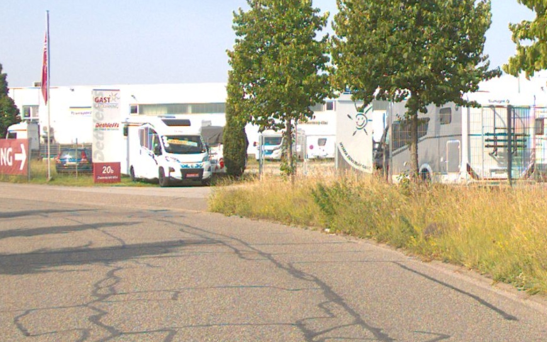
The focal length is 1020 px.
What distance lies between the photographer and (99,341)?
26.3 ft

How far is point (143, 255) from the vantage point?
14.2m

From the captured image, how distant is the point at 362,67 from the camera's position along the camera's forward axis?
1698 cm

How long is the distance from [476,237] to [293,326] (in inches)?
199

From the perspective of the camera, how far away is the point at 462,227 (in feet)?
43.1

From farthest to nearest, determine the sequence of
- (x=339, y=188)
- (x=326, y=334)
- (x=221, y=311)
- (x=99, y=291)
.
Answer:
(x=339, y=188)
(x=99, y=291)
(x=221, y=311)
(x=326, y=334)

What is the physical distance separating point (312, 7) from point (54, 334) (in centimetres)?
1705

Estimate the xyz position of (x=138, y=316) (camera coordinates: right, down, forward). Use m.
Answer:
(-1.14, 1.19, 8.97)

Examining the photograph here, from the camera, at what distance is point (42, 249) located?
51.5 ft

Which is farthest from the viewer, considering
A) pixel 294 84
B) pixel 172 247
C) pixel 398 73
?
pixel 294 84

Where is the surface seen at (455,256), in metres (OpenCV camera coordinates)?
(2.33, 1.05, 12.90)

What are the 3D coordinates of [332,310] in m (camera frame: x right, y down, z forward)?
(0.53, 1.18, 9.08)

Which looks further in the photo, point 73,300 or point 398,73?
point 398,73

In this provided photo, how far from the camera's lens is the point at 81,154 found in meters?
50.3

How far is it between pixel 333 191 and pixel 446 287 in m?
8.38

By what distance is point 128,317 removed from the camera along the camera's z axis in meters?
9.00

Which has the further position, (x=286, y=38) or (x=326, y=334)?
(x=286, y=38)

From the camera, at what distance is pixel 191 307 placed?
368 inches

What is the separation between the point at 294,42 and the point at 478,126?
6.27m

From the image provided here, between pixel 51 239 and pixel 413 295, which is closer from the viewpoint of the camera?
pixel 413 295

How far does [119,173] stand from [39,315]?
37124 mm

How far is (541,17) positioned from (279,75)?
14348 millimetres

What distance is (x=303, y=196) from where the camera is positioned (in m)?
20.8
